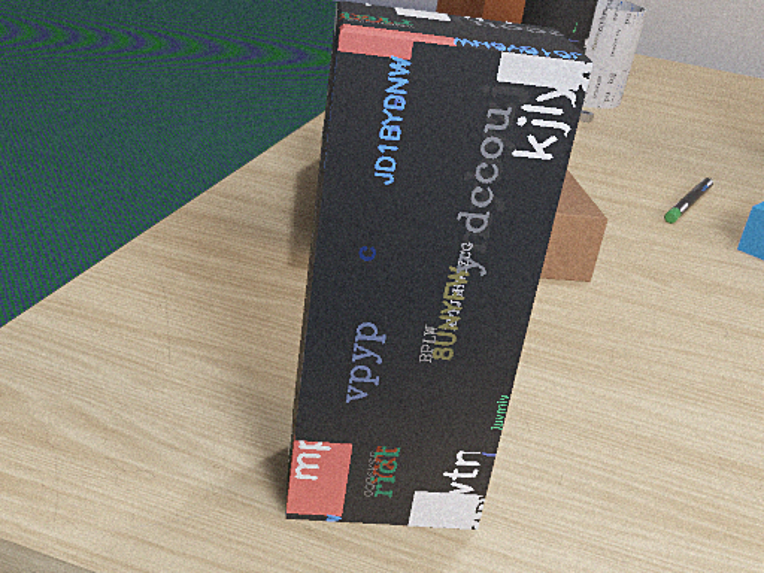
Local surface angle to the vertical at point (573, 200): 90 deg
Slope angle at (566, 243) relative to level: 90 deg
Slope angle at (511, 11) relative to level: 90 deg
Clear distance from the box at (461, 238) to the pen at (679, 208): 0.299 m
